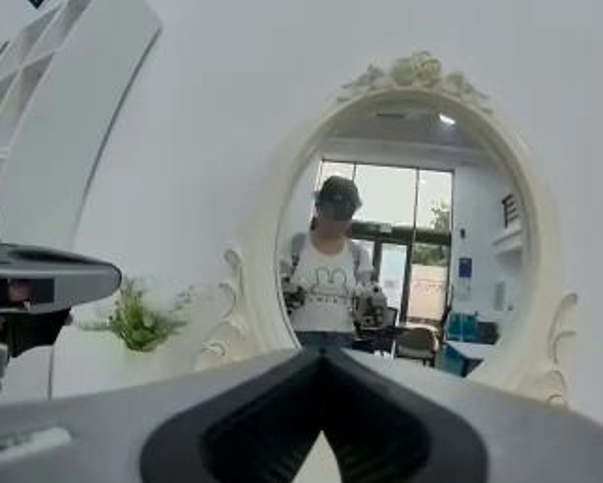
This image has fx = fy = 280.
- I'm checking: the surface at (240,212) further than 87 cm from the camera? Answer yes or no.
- No.
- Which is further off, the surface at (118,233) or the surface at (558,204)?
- The surface at (118,233).
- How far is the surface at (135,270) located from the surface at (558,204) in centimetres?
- 86.1 cm.
